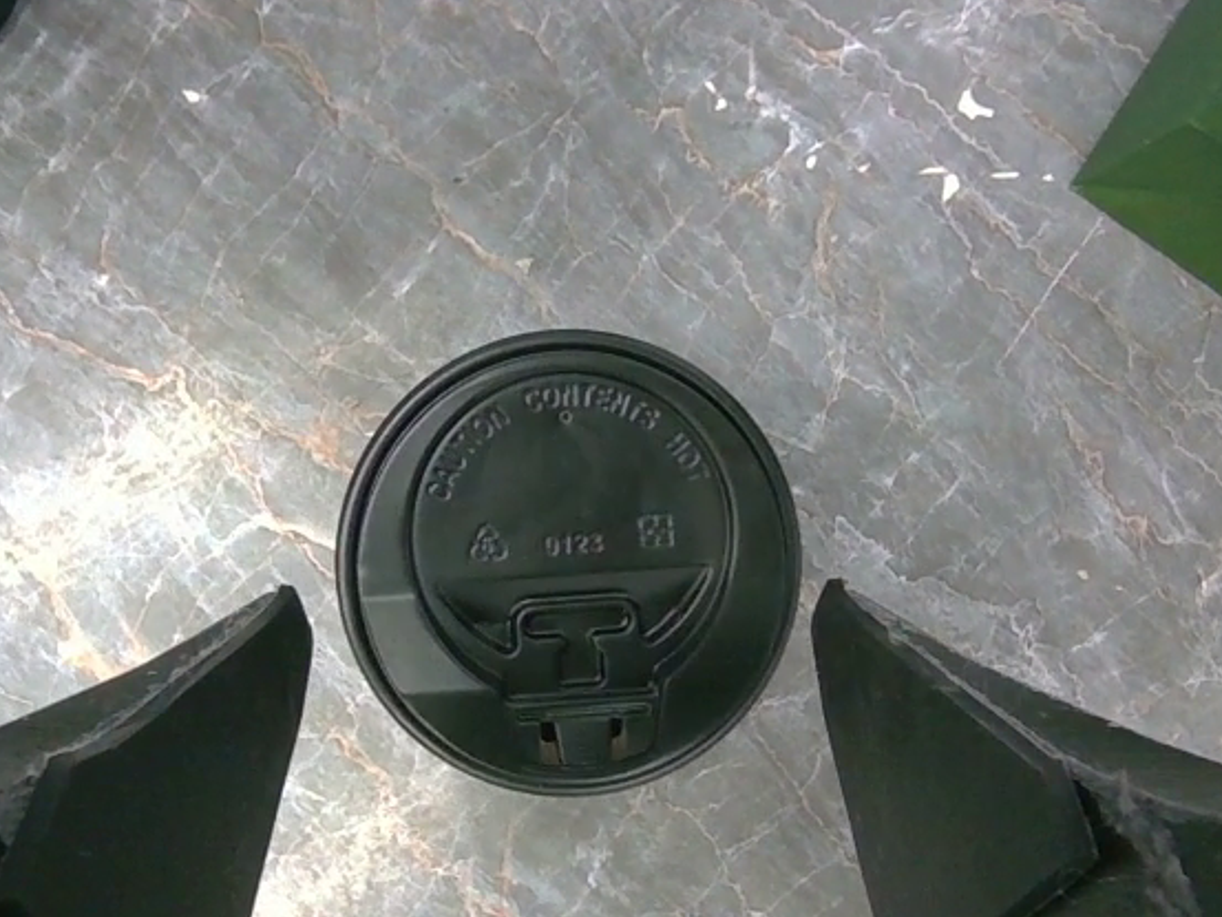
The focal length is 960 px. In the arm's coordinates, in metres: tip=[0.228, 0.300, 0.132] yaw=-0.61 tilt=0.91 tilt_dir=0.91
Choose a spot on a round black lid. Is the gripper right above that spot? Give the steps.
Round black lid: at (571, 551)
Going straight down, the gripper lands at: (552, 599)
Error right in the picture ≈ 0.004 m
Error up in the picture ≈ 0.009 m
Picture right, in the arm's axes = (cos(yaw), sin(yaw)) = (cos(-0.61), sin(-0.61)) = (0.820, -0.573)
Picture up, in the arm's axes = (-sin(yaw), cos(yaw)) = (0.573, 0.820)
Move = error right × picture right + error up × picture up = 0.004 × (0.820, -0.573) + 0.009 × (0.573, 0.820) = (0.008, 0.005) m
New position = tip + move = (0.228, 0.300) + (0.008, 0.005) = (0.236, 0.305) m
Length of the move = √(0.008² + 0.005²) = 0.009 m
Lined up (within 0.02 m)? 0.009 < 0.02, so yes
